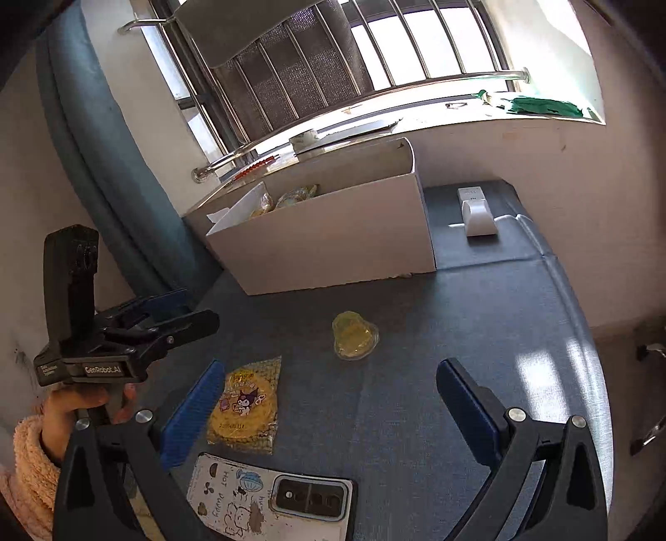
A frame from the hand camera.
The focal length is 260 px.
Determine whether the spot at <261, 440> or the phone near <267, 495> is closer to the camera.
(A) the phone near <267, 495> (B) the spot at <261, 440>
A
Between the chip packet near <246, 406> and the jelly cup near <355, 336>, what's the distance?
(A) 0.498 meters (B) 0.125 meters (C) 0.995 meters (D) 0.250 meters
B
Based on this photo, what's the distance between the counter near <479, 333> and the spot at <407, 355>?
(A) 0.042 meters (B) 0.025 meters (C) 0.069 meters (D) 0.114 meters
C
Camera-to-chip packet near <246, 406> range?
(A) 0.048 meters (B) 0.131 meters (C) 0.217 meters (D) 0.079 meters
C
